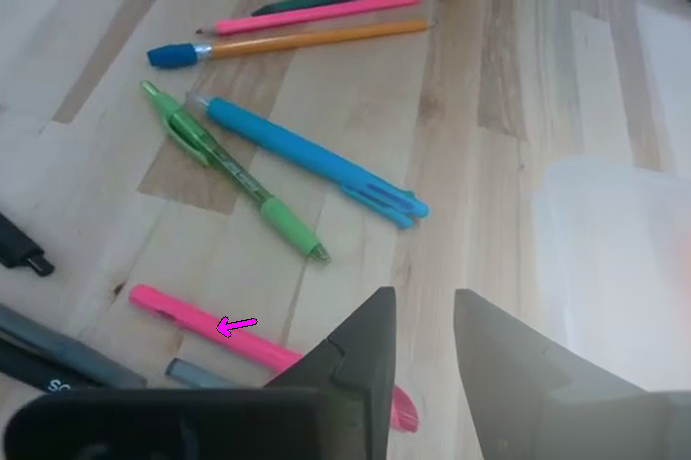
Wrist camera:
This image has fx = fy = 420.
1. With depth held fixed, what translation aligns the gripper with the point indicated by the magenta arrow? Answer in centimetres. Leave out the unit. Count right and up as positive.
-8.3, -4.6
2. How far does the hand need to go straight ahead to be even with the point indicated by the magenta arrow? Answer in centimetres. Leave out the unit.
5.7
